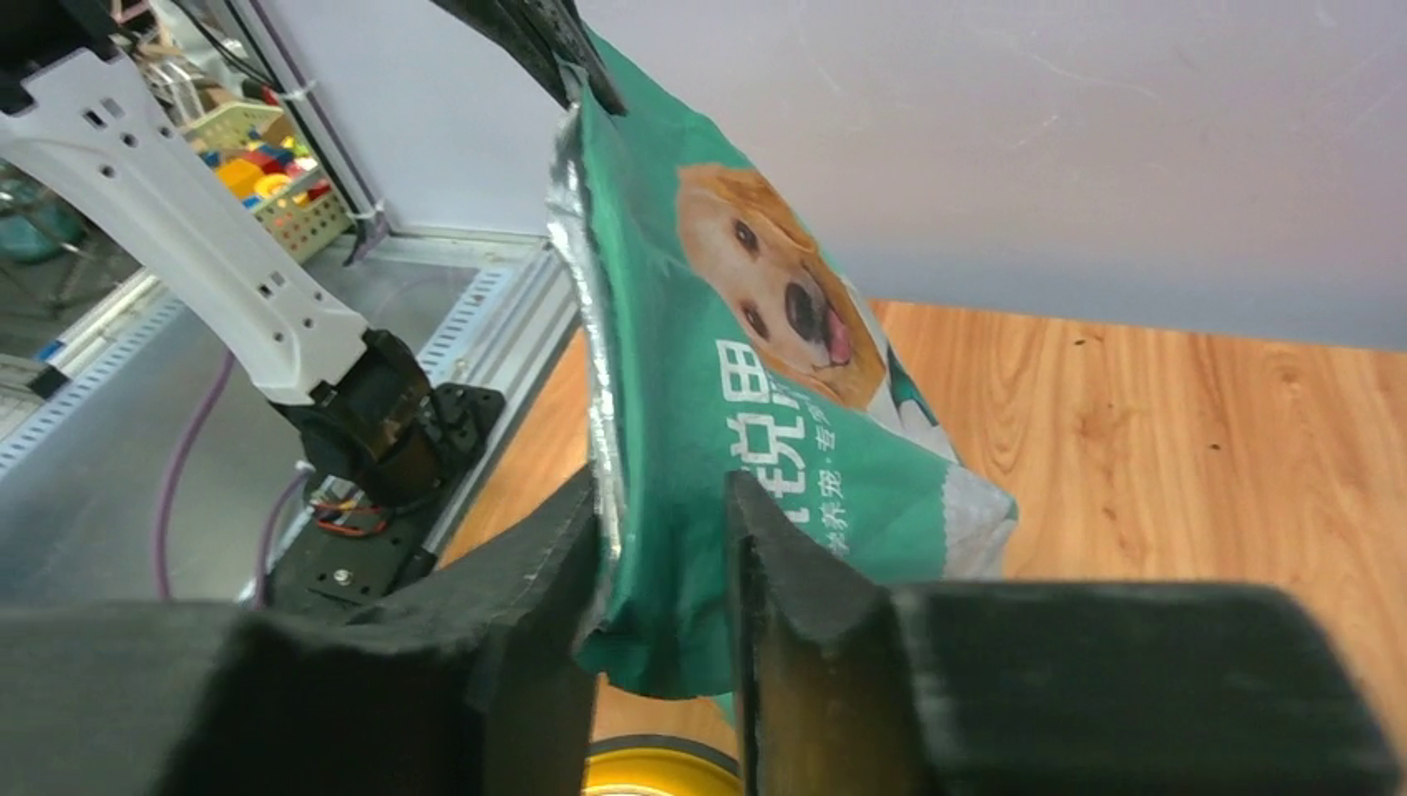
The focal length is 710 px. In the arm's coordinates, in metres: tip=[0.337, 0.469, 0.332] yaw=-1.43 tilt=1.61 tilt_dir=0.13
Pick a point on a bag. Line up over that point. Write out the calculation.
Bag: pixel (749, 377)
Going straight down, the gripper lands at: (667, 479)
Offset right in the picture: about 0.018 m
Offset up in the picture: about 0.028 m
Picture right, in the arm's axes = (cos(yaw), sin(yaw)) = (cos(-1.43), sin(-1.43)) = (0.140, -0.990)
Picture up, in the arm's axes = (-sin(yaw), cos(yaw)) = (0.990, 0.140)
Move = offset right * picture right + offset up * picture up = 0.018 * (0.140, -0.990) + 0.028 * (0.990, 0.140) = (0.030, -0.014) m
Goal = tip + move = (0.337, 0.469) + (0.030, -0.014) = (0.367, 0.455) m
Length of the move = sqrt(0.030^2 + (-0.014)^2) = 0.033 m
Lined up before the move (within 0.02 m)? 0.033 >= 0.02, so no
